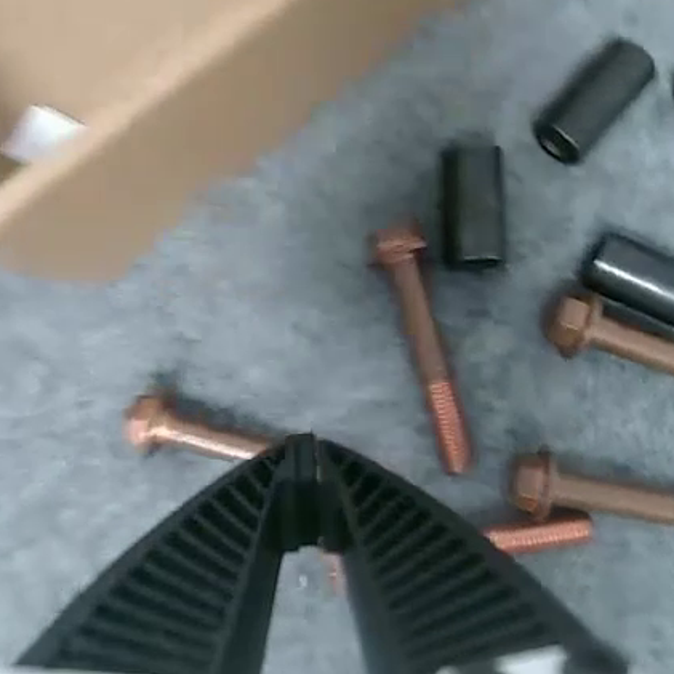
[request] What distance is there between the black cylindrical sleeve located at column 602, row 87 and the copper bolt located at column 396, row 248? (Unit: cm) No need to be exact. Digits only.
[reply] 7
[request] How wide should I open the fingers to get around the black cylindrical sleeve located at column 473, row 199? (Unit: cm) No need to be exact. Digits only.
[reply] 2
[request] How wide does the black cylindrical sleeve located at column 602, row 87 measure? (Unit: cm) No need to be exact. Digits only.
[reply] 2
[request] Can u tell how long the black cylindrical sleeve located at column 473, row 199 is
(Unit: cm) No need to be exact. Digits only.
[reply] 4
